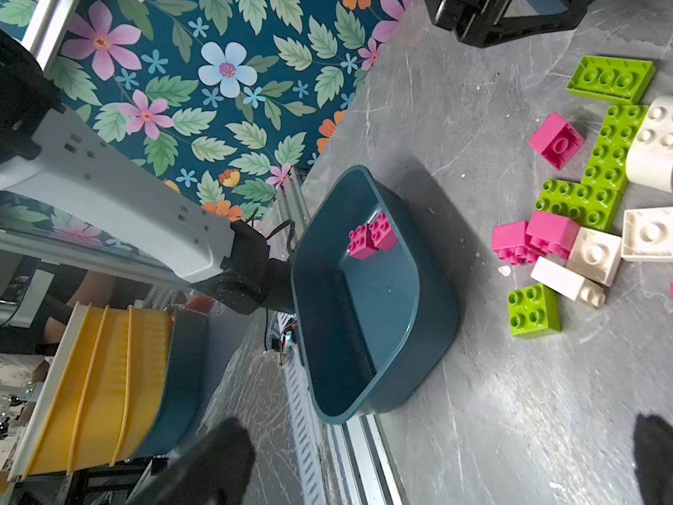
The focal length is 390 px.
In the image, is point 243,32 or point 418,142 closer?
point 418,142

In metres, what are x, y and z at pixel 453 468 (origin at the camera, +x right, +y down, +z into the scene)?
(0.095, 0.160, 0.312)

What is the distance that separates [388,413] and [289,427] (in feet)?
0.594

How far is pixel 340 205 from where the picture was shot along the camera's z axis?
50.3 cm

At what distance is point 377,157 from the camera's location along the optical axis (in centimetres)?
55.7

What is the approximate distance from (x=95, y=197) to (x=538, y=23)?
376 millimetres

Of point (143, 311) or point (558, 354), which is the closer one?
point (558, 354)

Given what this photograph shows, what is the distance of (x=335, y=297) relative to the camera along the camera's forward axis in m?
0.511

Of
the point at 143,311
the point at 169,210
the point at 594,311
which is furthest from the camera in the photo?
the point at 143,311

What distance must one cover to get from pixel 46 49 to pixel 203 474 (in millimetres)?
741

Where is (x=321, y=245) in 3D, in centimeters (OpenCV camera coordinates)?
(-1.4, -1.0, 53.1)

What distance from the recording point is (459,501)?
0.987 ft

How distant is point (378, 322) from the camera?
44.4 cm

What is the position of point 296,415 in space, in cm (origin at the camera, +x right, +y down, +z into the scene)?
(-4.1, 18.6, 52.7)

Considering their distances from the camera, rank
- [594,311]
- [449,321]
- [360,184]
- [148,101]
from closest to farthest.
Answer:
[594,311]
[449,321]
[360,184]
[148,101]

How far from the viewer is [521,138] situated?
1.095ft

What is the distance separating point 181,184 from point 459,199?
0.617 m

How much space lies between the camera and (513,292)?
0.281m

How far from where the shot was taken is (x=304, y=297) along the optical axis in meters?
0.488

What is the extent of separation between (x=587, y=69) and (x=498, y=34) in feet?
0.429

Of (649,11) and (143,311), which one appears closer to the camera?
(649,11)

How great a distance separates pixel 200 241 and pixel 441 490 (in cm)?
32.8

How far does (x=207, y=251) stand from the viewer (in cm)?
46.9
